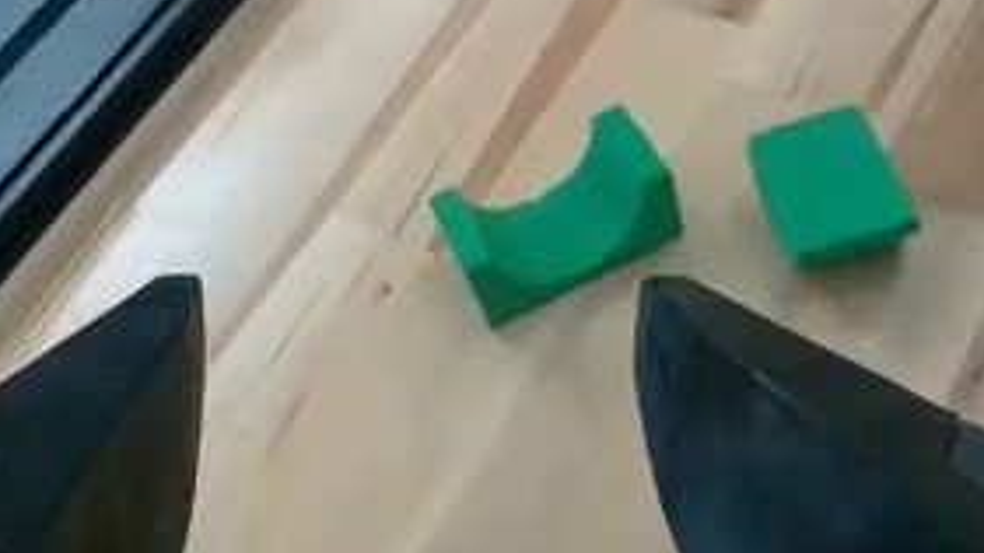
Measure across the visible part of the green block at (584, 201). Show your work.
Physical size ≈ 6.0 cm
Opposite edges: (457, 265), (664, 162)
Size in pixels = sqrt((664 - 457)^2 + (265 - 162)^2) = 231 px
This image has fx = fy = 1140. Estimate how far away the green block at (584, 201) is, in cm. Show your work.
Depth = focal length * physical size / size in pixels = 1140 * 6.0 / 231 = 29.6 cm
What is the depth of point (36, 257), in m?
0.397
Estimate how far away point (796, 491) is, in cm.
7.7
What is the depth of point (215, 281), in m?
0.362
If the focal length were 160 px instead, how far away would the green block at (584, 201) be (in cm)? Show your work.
Depth = focal length * physical size / size in pixels = 160 * 6.0 / 231 = 4.2 cm
